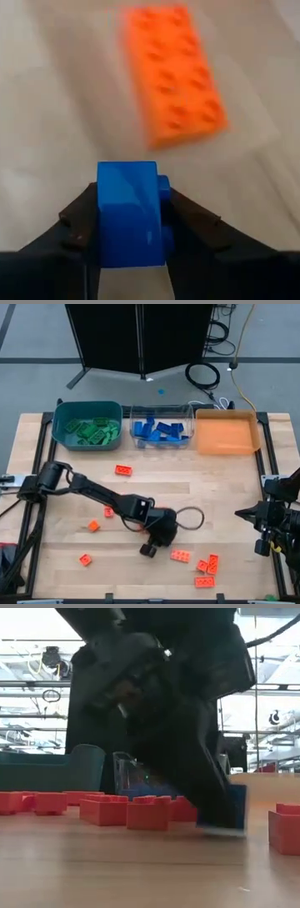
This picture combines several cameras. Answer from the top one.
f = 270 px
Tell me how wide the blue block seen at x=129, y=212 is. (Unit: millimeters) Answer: I'd say 19 millimeters.
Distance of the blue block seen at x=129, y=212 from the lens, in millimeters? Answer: It's 80 millimeters away.
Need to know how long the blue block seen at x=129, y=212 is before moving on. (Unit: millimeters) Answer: close to 31 millimeters
